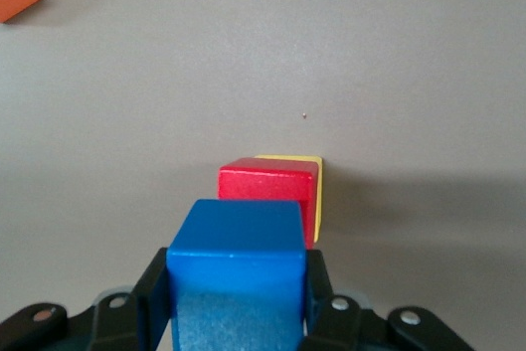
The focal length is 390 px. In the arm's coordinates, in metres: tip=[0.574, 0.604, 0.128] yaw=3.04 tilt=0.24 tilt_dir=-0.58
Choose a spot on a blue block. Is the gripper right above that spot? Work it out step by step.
Blue block: at (236, 274)
Going straight down, the gripper lands at: (242, 270)
Offset right in the image ≈ 0.004 m
Offset up in the image ≈ 0.007 m
Image right, in the arm's axes = (cos(yaw), sin(yaw)) = (cos(3.04), sin(3.04)) = (-0.995, 0.101)
Image up, in the arm's axes = (-sin(yaw), cos(yaw)) = (-0.101, -0.995)
Move = offset right × image right + offset up × image up = 0.004 × (-0.995, 0.101) + 0.007 × (-0.101, -0.995) = (-0.005, -0.007) m
Target = tip + move = (0.574, 0.604) + (-0.005, -0.007) = (0.569, 0.597) m
Distance to move = √((-0.005)² + (-0.007)²) = 0.009 m
Lined up (within 0.02 m)? 0.009 < 0.02, so yes
